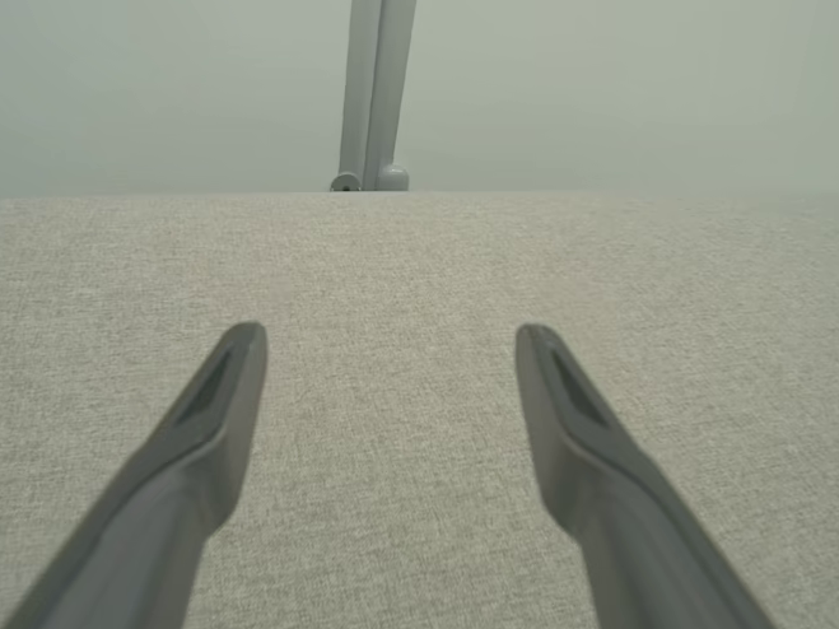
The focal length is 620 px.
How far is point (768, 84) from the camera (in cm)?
83.1
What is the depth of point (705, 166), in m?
0.888
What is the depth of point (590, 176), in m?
0.848
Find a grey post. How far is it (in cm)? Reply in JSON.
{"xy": [378, 24], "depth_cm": 65.9}
